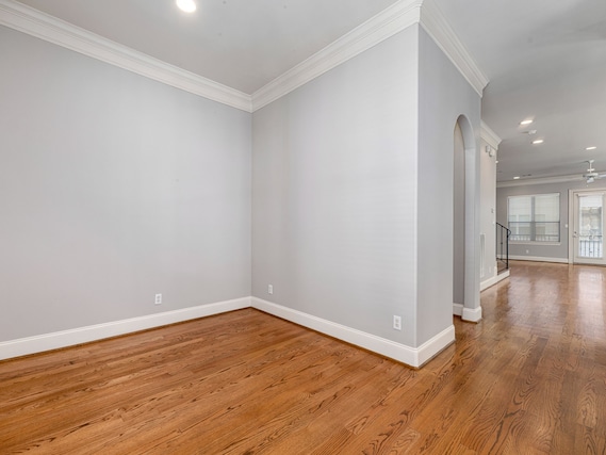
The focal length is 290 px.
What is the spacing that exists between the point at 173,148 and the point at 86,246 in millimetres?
1336

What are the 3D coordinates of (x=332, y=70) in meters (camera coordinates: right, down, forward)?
(0.30, -1.58, 2.96)

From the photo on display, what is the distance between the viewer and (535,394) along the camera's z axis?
2.01 metres

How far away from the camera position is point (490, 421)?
172 cm

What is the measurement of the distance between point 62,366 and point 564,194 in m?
12.7

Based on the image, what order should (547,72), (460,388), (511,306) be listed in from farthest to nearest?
(511,306), (547,72), (460,388)

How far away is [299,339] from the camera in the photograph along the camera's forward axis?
2922 millimetres

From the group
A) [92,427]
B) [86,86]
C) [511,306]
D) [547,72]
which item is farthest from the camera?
[511,306]

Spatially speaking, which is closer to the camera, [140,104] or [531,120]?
[140,104]

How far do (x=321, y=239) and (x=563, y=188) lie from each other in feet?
34.0

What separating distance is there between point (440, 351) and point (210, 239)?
108 inches

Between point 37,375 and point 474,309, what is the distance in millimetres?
4259

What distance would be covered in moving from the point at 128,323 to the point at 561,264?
11622 millimetres

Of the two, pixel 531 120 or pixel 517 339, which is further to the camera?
pixel 531 120

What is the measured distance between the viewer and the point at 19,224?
2.38 metres

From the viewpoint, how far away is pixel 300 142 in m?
3.32

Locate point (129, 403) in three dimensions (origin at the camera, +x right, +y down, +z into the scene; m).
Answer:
(-1.11, 1.12, 1.84)

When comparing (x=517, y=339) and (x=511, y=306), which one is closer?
(x=517, y=339)

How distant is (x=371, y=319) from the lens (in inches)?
104

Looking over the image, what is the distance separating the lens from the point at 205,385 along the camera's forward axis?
2.06m

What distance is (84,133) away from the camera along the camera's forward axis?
268 centimetres

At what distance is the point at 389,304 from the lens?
2.51 meters

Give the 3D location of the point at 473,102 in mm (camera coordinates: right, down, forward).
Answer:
(1945, -1426, 3377)
